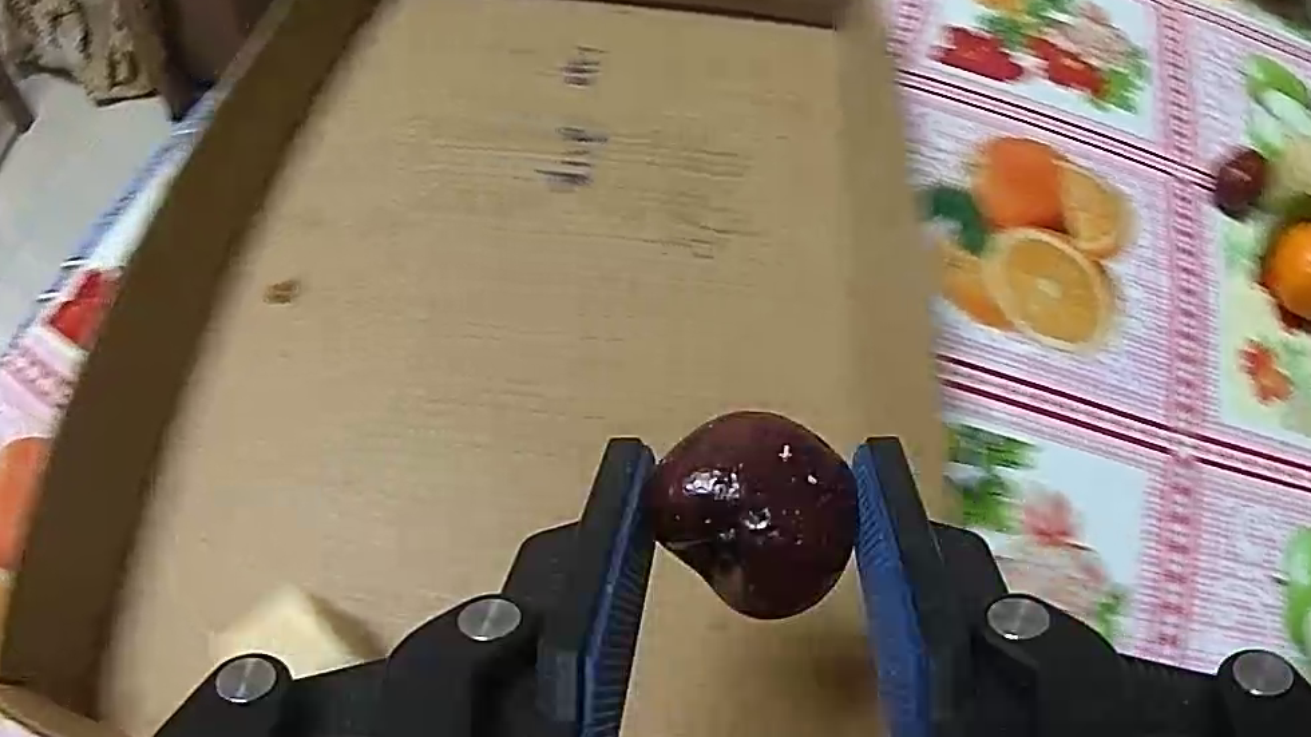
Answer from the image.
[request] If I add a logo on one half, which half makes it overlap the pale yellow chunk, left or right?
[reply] left
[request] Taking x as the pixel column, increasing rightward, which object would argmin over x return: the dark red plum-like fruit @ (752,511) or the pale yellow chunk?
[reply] the pale yellow chunk
